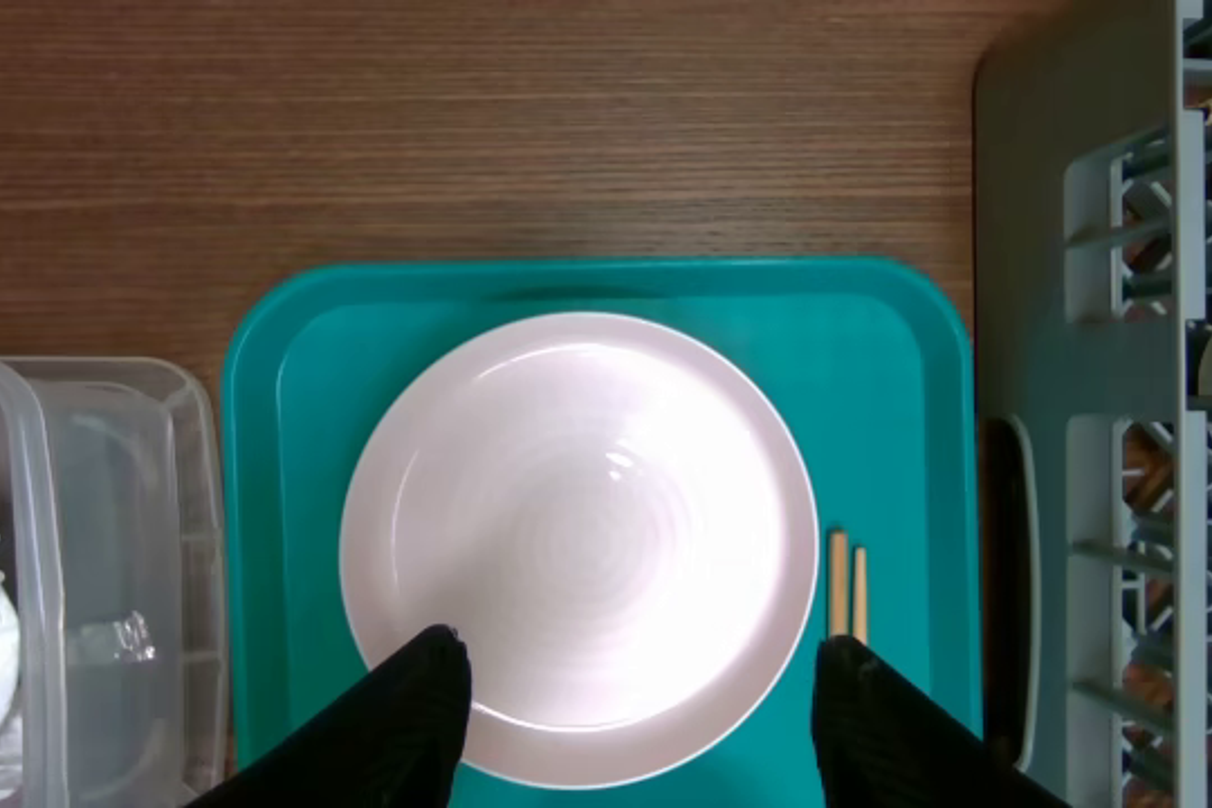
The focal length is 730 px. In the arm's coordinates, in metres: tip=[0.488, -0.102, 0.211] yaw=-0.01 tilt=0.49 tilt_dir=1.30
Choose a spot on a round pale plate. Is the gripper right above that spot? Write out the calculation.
Round pale plate: at (580, 515)
Where the gripper would land: (572, 494)
Error right in the picture: about 0.003 m
Error up in the picture: about -0.008 m
Picture right, in the arm's axes = (cos(yaw), sin(yaw)) = (cos(-0.01), sin(-0.01)) = (1.000, -0.010)
Picture up, in the arm's axes = (-sin(yaw), cos(yaw)) = (0.010, 1.000)
Move = error right * picture right + error up * picture up = 0.003 * (1.000, -0.010) + (-0.008) * (0.010, 1.000) = (0.003, -0.008) m
New position = tip + move = (0.488, -0.102) + (0.003, -0.008) = (0.491, -0.110) m
Length of the move = sqrt(0.003^2 + (-0.008)^2) = 0.009 m
Lined up (within 0.02 m)? 0.009 < 0.02, so yes
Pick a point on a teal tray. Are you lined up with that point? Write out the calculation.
Teal tray: at (838, 328)
Where the gripper would land: (572, 494)
Error right in the picture: about 0.113 m
Error up in the picture: about 0.071 m
Picture right, in the arm's axes = (cos(yaw), sin(yaw)) = (cos(-0.01), sin(-0.01)) = (1.000, -0.010)
Picture up, in the arm's axes = (-sin(yaw), cos(yaw)) = (0.010, 1.000)
Move = error right * picture right + error up * picture up = 0.113 * (1.000, -0.010) + 0.071 * (0.010, 1.000) = (0.114, 0.070) m
New position = tip + move = (0.488, -0.102) + (0.114, 0.070) = (0.602, -0.032) m
Length of the move = sqrt(0.114^2 + 0.070^2) = 0.134 m
Lined up (within 0.02 m)? 0.134 >= 0.02, so no
